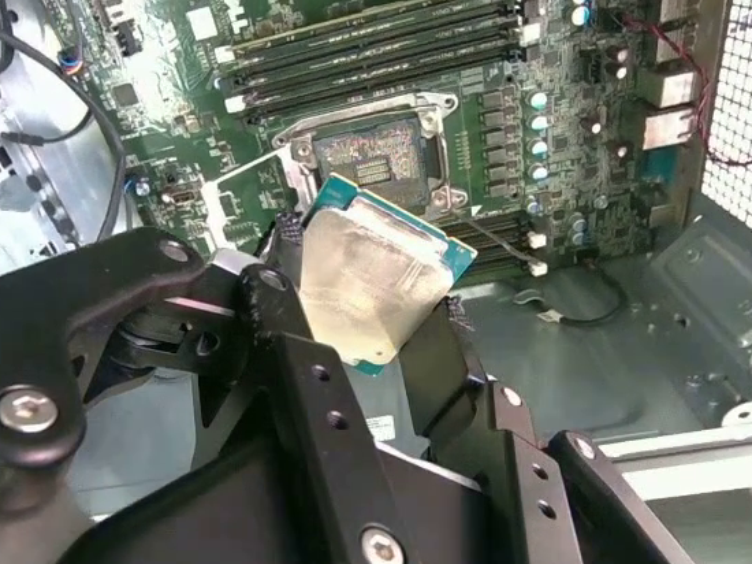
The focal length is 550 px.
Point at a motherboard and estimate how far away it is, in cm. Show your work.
Location: (518, 115)
Edge pixels: (122, 135), (691, 135)
Size in the image = 691 - 122 = 569 px
Real size ≈ 29.9 cm
Depth = focal length × real size / size in the image = 550 × 29.9 / 569 = 28.9 cm
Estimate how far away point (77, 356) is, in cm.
8.1
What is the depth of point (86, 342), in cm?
8.1
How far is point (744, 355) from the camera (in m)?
0.224
